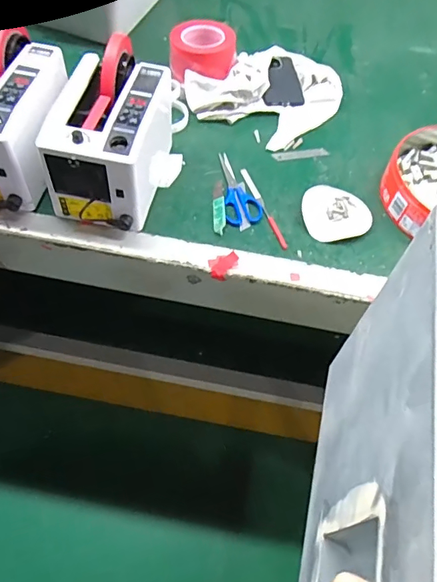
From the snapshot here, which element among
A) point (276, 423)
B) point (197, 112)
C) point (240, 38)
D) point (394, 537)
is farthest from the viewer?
point (276, 423)

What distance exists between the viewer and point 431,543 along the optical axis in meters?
0.228

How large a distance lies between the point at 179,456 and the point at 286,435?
0.284m

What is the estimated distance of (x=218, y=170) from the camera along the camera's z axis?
77.9 cm

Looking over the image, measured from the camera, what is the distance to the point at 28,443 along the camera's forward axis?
1.235 m

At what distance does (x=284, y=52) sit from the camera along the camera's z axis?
94.3 centimetres

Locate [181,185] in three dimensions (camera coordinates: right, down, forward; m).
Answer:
(-0.061, -0.174, 0.759)

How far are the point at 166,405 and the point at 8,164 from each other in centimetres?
79.1

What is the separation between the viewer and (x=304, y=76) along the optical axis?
0.897 m

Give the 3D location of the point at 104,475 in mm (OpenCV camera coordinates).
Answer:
(-299, 486, 1213)

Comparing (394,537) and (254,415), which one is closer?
(394,537)

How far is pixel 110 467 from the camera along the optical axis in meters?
1.216

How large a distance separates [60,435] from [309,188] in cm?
94.8

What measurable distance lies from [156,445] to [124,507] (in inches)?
6.71

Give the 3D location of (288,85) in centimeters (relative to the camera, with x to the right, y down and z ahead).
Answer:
(13.4, -39.5, 88.6)

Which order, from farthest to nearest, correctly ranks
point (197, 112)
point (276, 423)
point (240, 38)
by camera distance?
point (276, 423)
point (240, 38)
point (197, 112)

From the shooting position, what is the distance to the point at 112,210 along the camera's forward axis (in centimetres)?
66.4

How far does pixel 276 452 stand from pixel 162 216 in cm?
73.3

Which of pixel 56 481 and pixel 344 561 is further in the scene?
pixel 56 481

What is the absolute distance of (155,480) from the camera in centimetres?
119.0

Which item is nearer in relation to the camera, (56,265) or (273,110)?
(56,265)

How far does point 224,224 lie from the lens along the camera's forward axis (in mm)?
712

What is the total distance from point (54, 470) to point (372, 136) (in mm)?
1116
